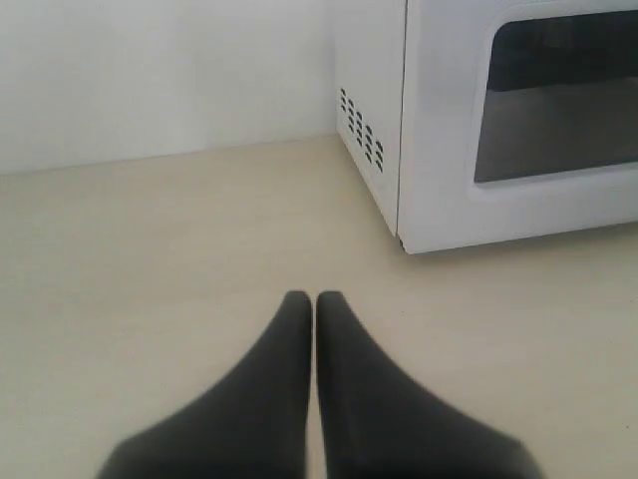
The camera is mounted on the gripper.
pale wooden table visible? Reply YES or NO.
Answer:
YES
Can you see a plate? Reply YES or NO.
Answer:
NO
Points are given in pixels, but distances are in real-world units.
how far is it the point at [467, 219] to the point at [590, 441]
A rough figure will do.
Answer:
179 millimeters
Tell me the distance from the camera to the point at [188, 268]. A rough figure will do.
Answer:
451 millimeters
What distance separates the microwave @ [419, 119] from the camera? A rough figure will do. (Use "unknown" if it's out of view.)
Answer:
348 millimeters
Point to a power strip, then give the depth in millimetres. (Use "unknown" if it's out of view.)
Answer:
unknown
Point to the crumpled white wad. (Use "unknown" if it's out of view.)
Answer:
unknown
